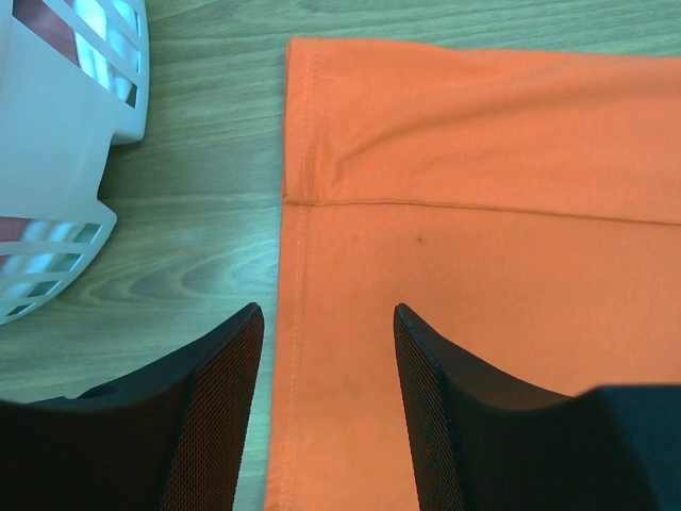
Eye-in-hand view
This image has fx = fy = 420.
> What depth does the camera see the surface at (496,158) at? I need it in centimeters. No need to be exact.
26 centimeters
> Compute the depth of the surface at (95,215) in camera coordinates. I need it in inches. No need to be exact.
9 inches
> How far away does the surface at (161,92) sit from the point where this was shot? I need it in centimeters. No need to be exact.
27 centimeters
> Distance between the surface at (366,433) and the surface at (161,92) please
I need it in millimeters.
259 millimeters
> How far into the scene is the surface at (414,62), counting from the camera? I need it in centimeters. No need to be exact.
26 centimeters
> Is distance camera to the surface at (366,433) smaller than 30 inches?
yes
